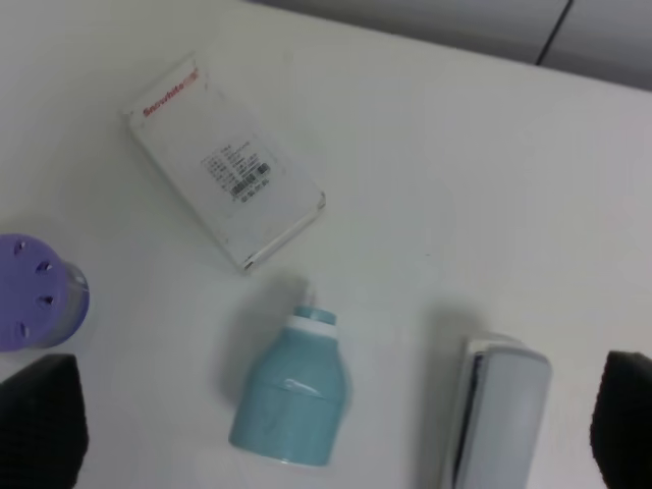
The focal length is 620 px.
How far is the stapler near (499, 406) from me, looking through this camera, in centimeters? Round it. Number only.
34
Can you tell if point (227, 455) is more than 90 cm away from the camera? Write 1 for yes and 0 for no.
0
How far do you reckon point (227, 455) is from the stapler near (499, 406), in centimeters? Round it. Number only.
18
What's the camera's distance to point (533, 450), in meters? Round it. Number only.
0.34
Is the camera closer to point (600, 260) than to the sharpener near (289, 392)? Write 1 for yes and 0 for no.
0
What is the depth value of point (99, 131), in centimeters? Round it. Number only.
46
